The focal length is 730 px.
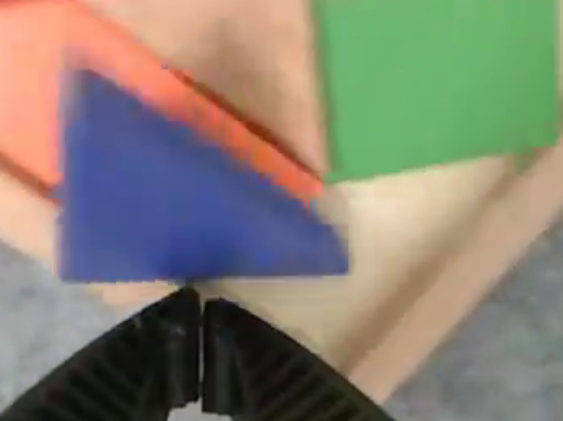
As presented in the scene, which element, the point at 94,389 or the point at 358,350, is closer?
the point at 94,389

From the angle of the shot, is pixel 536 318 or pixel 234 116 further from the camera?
pixel 536 318

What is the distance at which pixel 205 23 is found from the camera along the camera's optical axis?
10.9 cm

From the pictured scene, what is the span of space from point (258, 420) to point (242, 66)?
53mm

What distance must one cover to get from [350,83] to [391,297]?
1.65 inches

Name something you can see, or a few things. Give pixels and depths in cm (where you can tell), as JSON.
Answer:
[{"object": "green square", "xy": [441, 47], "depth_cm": 11.2}, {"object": "dark blue triangle", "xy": [171, 200]}]

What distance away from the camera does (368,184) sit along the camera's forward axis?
0.410ft

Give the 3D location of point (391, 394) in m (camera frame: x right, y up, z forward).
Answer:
(0.021, -0.036, 0.142)

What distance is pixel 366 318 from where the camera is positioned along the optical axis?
0.134 m

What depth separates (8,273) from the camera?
12.6cm

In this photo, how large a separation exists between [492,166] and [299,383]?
5.0cm

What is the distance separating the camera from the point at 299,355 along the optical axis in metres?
0.112

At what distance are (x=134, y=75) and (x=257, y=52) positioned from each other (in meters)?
0.019

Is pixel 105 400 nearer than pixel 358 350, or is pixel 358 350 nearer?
pixel 105 400

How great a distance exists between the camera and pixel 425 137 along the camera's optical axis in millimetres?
117

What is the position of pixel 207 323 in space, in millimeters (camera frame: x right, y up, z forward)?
(-13, -19, 124)

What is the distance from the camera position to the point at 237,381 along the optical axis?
0.111m

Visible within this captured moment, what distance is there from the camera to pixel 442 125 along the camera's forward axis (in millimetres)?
116
